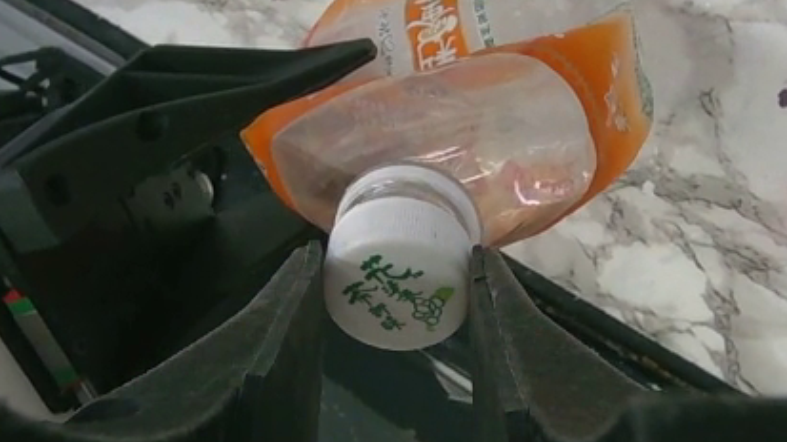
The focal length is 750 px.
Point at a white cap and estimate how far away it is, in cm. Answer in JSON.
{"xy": [397, 265], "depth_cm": 14.0}
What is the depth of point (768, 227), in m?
0.346
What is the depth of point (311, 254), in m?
0.138
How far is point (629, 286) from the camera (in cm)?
38.7
